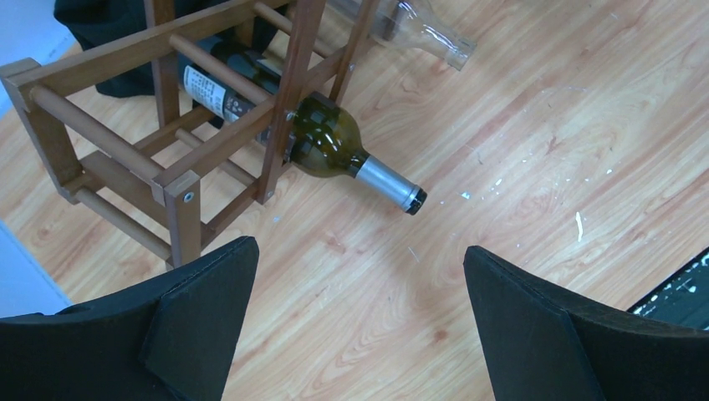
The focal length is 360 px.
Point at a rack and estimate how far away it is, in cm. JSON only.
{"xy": [99, 167], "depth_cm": 29.3}
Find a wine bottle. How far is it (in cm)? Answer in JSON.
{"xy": [326, 152], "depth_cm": 33.8}
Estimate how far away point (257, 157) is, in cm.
44.7
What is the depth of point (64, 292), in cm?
47.8
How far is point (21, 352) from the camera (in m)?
0.05
